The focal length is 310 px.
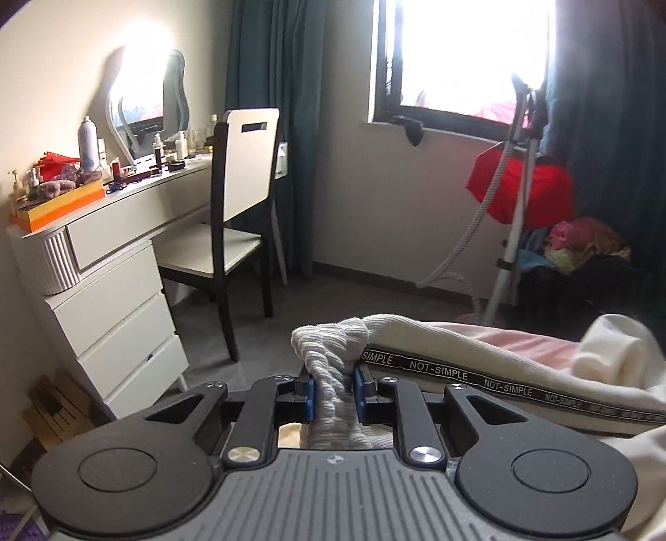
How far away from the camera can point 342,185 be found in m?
1.530

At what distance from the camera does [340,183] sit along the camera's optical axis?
152.9 centimetres

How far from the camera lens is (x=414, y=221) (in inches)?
57.68

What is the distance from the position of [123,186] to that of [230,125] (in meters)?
0.350

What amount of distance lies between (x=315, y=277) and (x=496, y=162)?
1.159m

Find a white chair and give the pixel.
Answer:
(237,208)

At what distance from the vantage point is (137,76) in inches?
31.76

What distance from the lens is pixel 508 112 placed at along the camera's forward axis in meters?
1.115

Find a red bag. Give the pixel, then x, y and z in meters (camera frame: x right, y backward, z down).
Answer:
[548,191], at (0.739, -0.859, -0.334)

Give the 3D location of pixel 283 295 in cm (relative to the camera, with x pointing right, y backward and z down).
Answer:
(-28.3, -162.4, 4.5)

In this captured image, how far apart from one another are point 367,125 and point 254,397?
1.503m

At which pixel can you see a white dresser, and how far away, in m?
(108, 291), 0.650 m

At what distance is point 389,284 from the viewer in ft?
5.509

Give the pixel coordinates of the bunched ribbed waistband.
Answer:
(329,337)

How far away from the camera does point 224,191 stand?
0.865m

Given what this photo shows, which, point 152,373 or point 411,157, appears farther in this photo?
point 411,157

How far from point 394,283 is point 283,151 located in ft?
2.934

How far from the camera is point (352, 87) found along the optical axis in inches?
50.10

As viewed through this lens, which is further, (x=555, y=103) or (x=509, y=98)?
(x=509, y=98)

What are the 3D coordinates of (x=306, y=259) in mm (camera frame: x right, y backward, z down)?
(-169, -1708, -153)

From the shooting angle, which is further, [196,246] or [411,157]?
[411,157]

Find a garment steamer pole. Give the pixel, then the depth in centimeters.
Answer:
[512,233], 81.5 centimeters

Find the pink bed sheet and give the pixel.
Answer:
(520,337)
